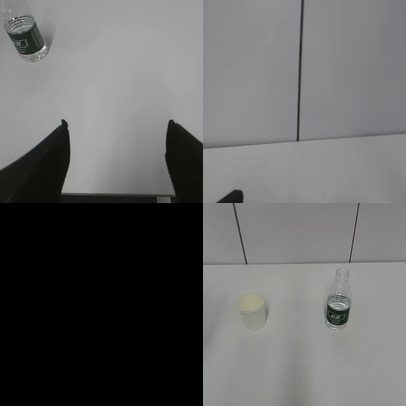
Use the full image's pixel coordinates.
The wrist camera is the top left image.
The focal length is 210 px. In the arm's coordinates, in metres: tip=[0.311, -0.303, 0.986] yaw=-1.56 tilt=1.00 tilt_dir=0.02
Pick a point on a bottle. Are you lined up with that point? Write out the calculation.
Bottle: at (26, 37)
Where the gripper would land if lowered straight down: (118, 191)
Error right in the picture: about -0.173 m
Error up in the picture: about 0.270 m
Picture right, in the arm's axes = (cos(yaw), sin(yaw)) = (cos(-1.56), sin(-1.56)) = (0.011, -1.000)
Picture up, in the arm's axes = (-sin(yaw), cos(yaw)) = (1.000, 0.011)
Move = error right * picture right + error up * picture up = -0.173 * (0.011, -1.000) + 0.270 * (1.000, 0.011) = (0.268, 0.176) m
New position = tip + move = (0.311, -0.303) + (0.268, 0.176) = (0.579, -0.127) m
Length of the move = sqrt(0.268^2 + 0.176^2) = 0.321 m
Lined up (within 0.02 m)? 0.321 >= 0.02, so no
